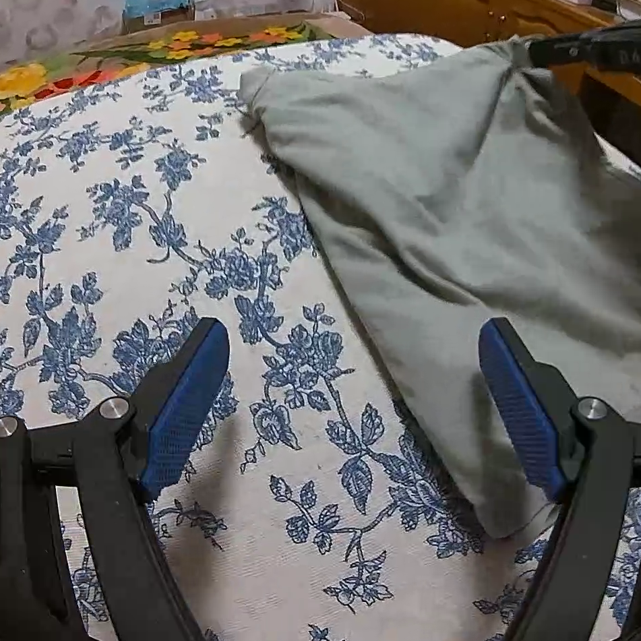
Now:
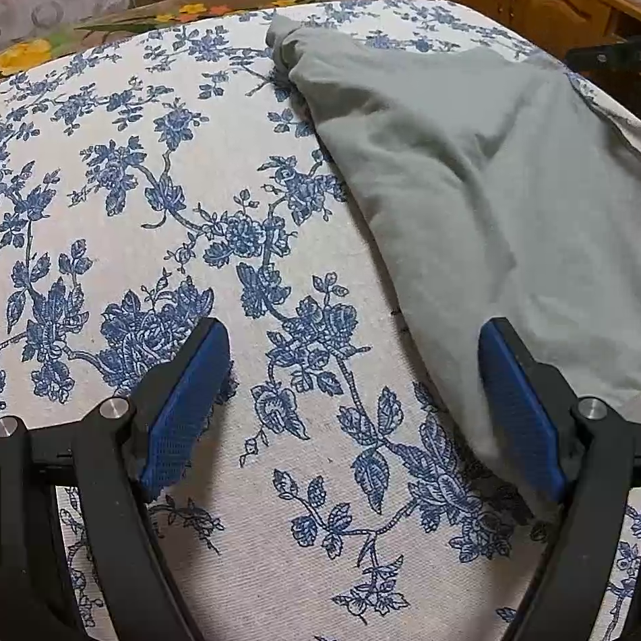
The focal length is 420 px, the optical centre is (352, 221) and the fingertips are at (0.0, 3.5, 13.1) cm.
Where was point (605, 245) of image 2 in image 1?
[575, 276]
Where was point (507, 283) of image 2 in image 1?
[479, 311]
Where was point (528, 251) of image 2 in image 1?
[500, 282]
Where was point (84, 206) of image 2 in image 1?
[93, 241]
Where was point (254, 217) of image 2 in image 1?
[249, 253]
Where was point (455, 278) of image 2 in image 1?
[431, 308]
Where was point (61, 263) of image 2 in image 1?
[73, 293]
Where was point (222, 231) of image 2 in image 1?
[220, 266]
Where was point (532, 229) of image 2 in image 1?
[506, 262]
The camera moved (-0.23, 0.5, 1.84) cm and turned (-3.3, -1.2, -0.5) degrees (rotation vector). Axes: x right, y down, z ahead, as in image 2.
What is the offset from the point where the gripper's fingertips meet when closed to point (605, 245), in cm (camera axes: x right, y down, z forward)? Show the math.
Match in image 1: (575, 276)
Lens distortion: too large to triangulate
Depth ~ 16.5 cm
Right of the camera ~ 11.5 cm
Down from the camera ~ 1.1 cm
Offset = (right, down, depth) - fingertips = (11.5, 1.1, 16.5) - (0.0, 3.5, 13.1) = (11.5, -2.4, 3.4) cm
Would closing now pinch that exact spot? no
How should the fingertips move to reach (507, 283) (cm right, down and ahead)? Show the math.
Match in image 1: (479, 311)
Lens distortion: too large to triangulate
Depth ~ 14.0 cm
Right of the camera ~ 5.5 cm
Down from the camera ~ 2.2 cm
Offset = (right, down, depth) - fingertips = (5.5, 2.2, 14.0) - (0.0, 3.5, 13.1) = (5.5, -1.3, 0.9) cm
Would closing now pinch that exact spot? no
